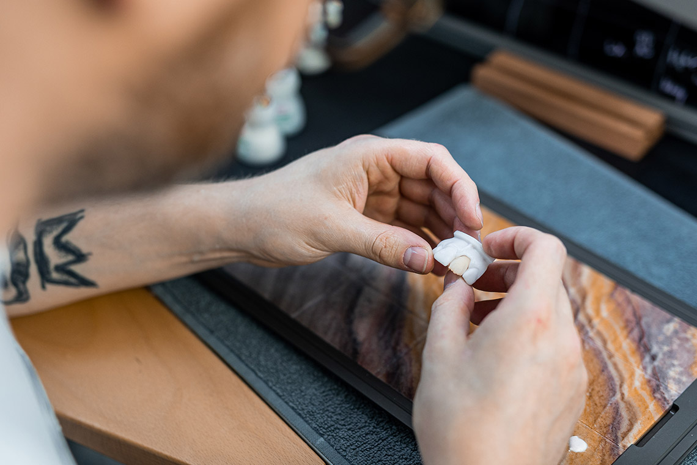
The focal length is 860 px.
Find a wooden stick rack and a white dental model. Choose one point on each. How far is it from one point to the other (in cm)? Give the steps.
Wooden stick rack: at (571, 105), depth ≈ 69.8 cm
White dental model: at (463, 256), depth ≈ 42.7 cm
Difference across the image ≈ 16.9 cm
Depth difference = 69.8 − 42.7 = 27.1 cm
Straight-line distance = √(difference across the image² + depth difference²) = √(16.9² + 27.1²) = 31.9 cm
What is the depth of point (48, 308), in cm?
49.5
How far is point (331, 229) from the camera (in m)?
0.45
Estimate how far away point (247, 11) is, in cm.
26.2
